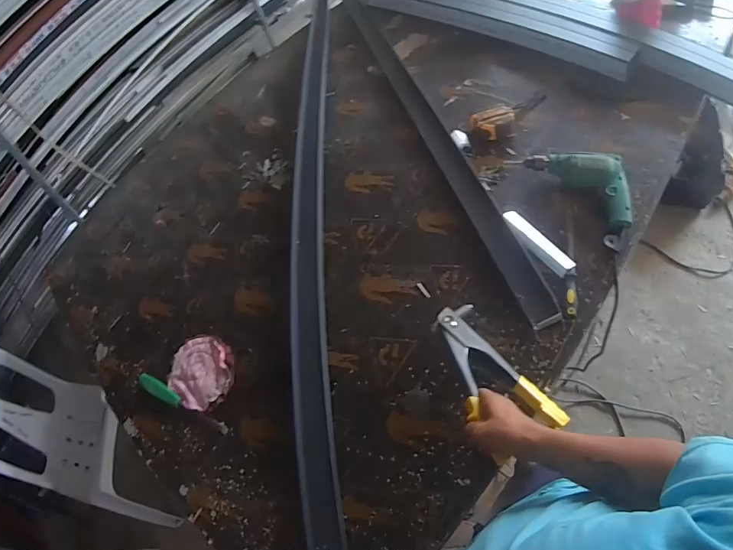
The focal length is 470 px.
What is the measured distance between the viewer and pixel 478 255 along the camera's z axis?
2.622 ft

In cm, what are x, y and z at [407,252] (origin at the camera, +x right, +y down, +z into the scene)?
(7.4, -4.0, 84.7)

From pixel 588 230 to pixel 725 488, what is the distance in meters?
0.610

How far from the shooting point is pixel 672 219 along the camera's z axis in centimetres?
147.3

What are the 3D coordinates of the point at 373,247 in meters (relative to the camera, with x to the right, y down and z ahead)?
(0.012, -0.050, 0.867)

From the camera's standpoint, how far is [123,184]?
4.230ft

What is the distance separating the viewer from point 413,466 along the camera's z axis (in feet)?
2.151

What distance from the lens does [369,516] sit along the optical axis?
0.635 meters

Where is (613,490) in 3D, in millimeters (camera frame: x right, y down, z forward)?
(240, 230, 402)

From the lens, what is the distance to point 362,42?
123.3 centimetres

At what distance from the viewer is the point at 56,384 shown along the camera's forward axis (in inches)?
52.42

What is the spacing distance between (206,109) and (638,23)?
1.236 meters

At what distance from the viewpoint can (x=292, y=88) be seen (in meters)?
1.230

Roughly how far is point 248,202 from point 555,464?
817 mm

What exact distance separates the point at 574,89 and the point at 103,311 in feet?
3.948

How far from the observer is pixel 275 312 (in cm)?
83.5
